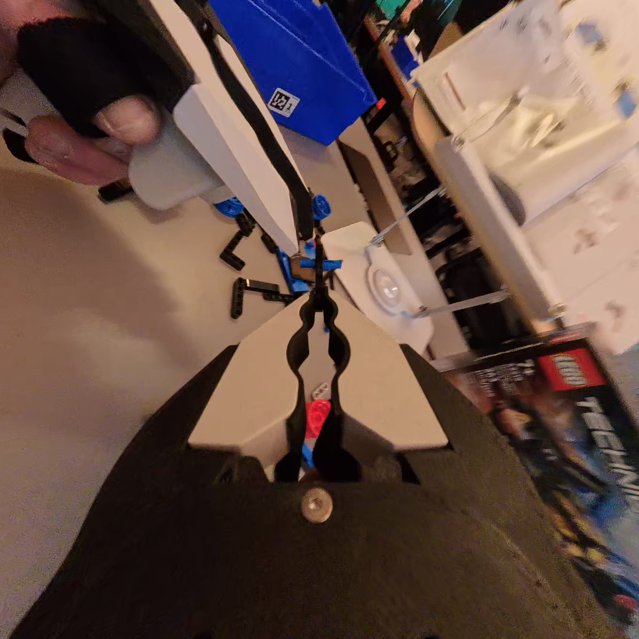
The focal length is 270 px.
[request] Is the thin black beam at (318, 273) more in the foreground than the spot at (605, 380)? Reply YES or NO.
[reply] YES
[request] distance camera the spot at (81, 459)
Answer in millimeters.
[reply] 142 millimeters
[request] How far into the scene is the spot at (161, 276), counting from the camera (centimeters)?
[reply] 20.6 centimeters
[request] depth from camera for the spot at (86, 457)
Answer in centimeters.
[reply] 14.3 centimeters
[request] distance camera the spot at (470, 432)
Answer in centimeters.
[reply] 6.7 centimeters
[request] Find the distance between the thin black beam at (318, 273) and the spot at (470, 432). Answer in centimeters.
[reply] 10.4 centimeters
